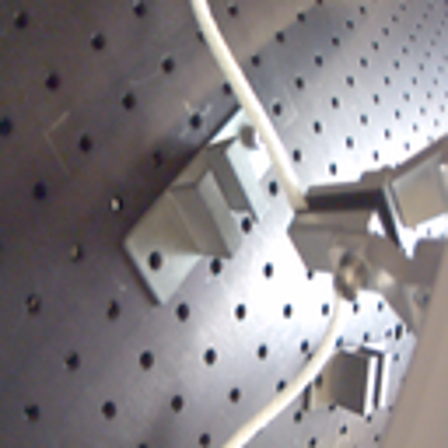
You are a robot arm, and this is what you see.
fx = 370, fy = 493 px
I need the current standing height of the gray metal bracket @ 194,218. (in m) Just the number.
0.028
